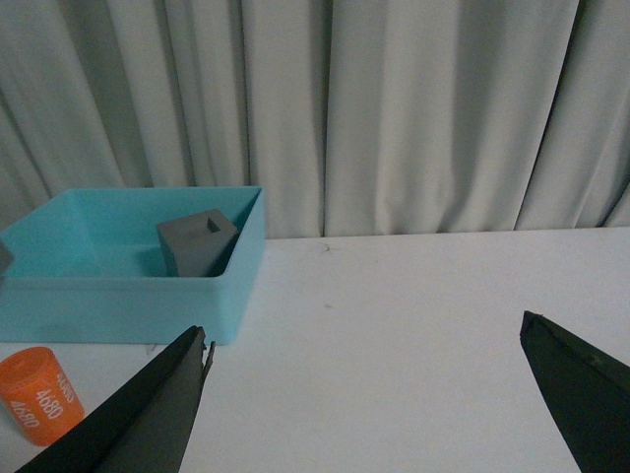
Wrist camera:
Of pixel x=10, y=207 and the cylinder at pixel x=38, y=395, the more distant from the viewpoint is pixel x=10, y=207.
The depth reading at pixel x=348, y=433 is 362 mm.
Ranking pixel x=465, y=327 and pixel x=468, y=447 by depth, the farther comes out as pixel x=465, y=327.
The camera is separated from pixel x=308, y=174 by 605 mm.
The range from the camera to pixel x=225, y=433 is 365 mm.
